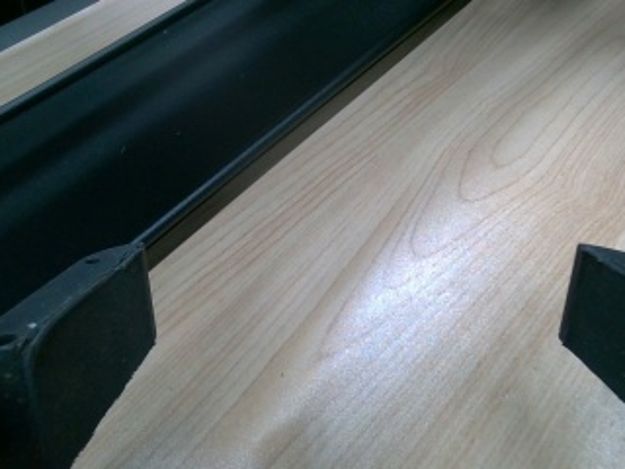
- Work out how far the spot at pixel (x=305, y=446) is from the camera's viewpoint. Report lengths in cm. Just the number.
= 12.0
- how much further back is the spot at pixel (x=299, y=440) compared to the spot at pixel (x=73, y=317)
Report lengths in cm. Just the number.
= 5.4
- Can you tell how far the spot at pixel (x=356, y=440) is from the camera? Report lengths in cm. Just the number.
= 11.8
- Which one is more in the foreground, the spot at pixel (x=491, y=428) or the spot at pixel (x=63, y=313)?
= spot at pixel (x=63, y=313)
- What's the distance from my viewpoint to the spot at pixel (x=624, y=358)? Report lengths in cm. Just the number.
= 7.2
